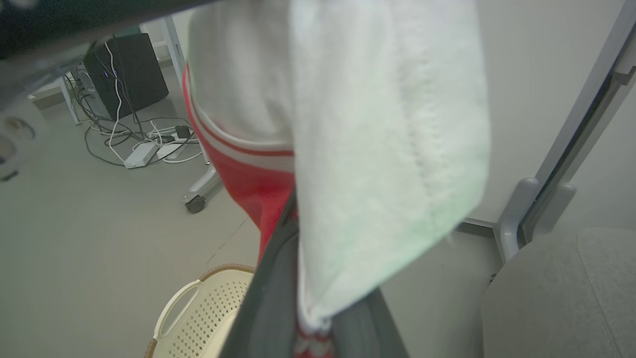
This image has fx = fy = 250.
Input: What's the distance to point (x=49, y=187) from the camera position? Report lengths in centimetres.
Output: 100.8 cm
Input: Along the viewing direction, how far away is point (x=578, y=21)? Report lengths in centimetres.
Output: 38.0 cm
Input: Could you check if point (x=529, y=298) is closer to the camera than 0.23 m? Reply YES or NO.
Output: NO
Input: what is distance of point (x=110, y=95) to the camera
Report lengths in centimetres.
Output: 141.8 cm
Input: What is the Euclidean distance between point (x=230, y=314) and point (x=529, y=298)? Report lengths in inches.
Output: 21.9 in
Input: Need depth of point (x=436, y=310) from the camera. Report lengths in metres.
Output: 0.569 m
